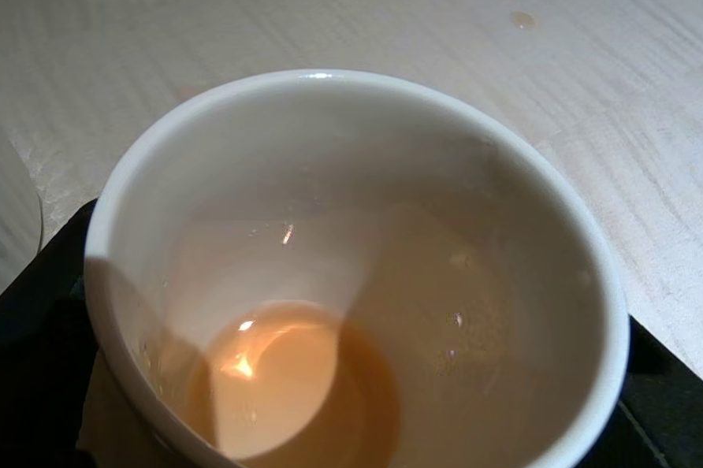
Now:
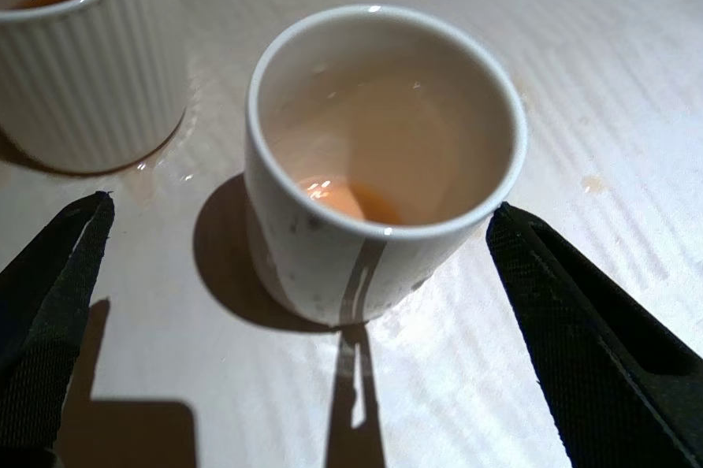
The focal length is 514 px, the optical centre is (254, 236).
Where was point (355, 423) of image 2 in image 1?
out of view
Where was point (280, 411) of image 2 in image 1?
out of view
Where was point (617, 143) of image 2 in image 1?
[640, 283]
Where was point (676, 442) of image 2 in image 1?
on the gripper
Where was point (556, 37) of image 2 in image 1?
[550, 123]
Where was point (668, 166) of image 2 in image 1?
out of view
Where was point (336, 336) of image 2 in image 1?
out of view
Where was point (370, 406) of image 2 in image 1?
out of view
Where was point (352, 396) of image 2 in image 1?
out of view
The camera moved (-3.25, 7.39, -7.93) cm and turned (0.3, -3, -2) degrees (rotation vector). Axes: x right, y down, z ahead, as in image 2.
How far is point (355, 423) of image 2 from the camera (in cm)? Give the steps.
In image 1: out of view, so can't triangulate
Depth ≈ 20.6 cm
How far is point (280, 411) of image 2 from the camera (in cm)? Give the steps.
In image 1: out of view, so can't triangulate
Depth ≈ 20.9 cm
